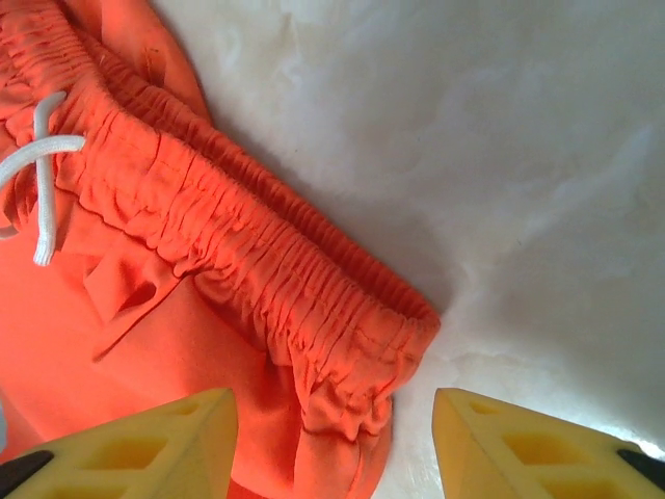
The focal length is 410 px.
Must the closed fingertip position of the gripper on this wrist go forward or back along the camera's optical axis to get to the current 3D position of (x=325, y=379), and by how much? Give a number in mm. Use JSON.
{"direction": "forward", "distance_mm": 21}

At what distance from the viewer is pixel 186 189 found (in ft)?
0.459

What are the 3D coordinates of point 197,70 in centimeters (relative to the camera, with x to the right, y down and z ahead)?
(-5.4, -7.3, 16.2)

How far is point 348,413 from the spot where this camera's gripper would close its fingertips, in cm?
2.3

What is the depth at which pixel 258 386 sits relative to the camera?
125mm

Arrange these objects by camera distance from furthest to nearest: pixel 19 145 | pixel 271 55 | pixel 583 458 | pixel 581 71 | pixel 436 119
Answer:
1. pixel 19 145
2. pixel 271 55
3. pixel 436 119
4. pixel 581 71
5. pixel 583 458

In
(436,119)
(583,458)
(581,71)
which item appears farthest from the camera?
(436,119)

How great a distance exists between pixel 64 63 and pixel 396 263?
155 millimetres

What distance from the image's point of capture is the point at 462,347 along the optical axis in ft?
0.373

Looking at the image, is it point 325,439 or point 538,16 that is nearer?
point 538,16

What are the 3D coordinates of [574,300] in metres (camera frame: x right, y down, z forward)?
(0.056, 0.011, 0.094)

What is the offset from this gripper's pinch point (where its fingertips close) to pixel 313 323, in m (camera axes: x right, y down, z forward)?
(-0.006, -0.016, 0.023)

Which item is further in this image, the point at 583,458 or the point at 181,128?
the point at 181,128

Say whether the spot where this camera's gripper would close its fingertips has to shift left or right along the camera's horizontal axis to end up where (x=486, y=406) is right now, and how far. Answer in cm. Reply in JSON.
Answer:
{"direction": "right", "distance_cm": 3.0}

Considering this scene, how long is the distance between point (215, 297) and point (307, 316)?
1.34 inches

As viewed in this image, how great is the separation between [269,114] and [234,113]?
0.019 meters

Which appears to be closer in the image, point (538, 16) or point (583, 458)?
point (583, 458)

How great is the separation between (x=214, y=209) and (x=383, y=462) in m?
0.100

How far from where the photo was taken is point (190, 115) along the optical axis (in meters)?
0.150

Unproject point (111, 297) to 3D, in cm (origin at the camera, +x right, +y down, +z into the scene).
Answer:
(-8.5, 1.7, 15.6)

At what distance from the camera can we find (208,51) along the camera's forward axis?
0.156 metres

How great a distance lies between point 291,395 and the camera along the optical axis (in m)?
0.125

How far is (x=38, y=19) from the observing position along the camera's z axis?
17.4 cm

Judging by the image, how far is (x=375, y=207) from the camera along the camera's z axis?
0.123m

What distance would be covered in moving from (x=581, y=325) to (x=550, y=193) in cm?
3.1

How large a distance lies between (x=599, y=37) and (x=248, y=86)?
0.350 feet

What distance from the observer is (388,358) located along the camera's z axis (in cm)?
11.2
